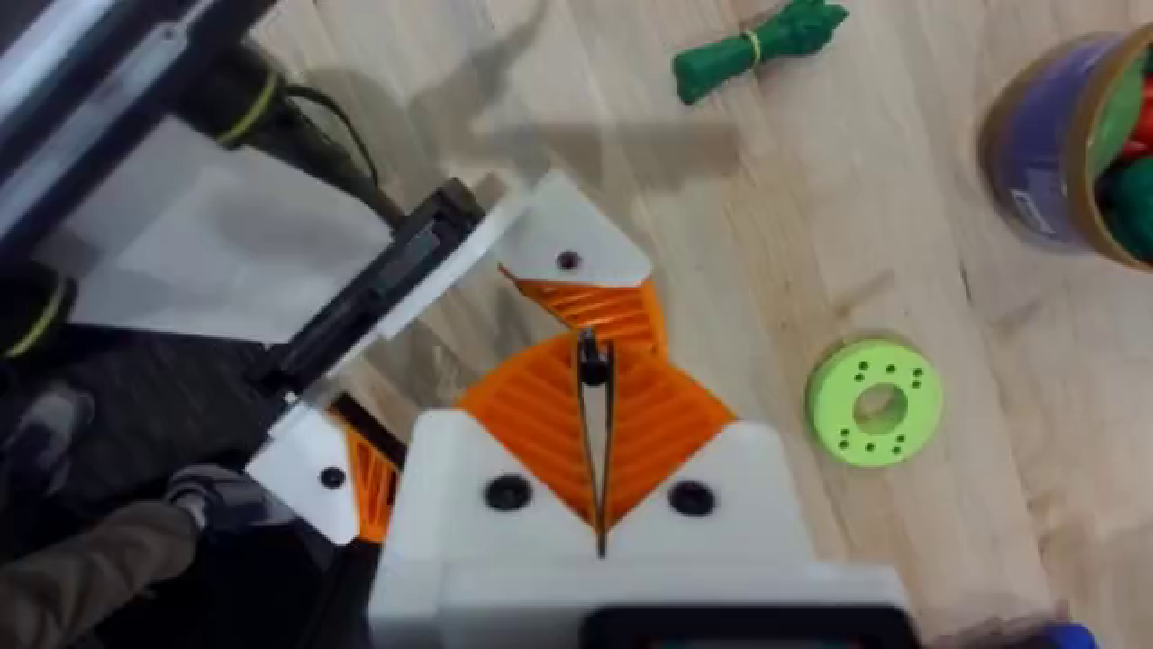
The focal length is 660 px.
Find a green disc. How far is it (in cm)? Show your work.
Location: (874, 435)
Edge pixels: (808, 402), (941, 402)
Size in the image = 941 - 808 = 133 px
Physical size ≈ 9.0 cm
Distance from the camera = focal length · physical size / size in the image = 660 · 9.0 / 133 = 44.7 cm
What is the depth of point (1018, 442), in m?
0.477
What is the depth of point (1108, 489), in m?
0.491
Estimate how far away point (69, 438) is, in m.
1.200
